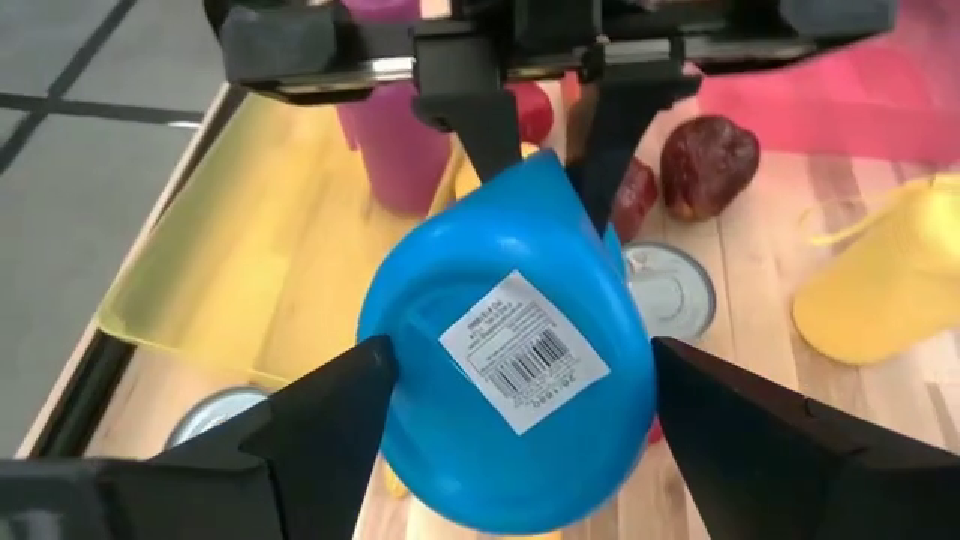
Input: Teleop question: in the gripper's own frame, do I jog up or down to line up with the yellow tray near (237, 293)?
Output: down
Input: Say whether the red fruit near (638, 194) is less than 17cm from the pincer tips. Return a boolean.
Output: false
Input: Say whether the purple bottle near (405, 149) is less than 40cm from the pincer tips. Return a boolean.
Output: true
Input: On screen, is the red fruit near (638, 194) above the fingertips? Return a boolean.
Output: true
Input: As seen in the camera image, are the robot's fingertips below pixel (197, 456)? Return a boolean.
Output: false
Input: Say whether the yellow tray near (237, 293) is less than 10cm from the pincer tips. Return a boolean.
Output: false
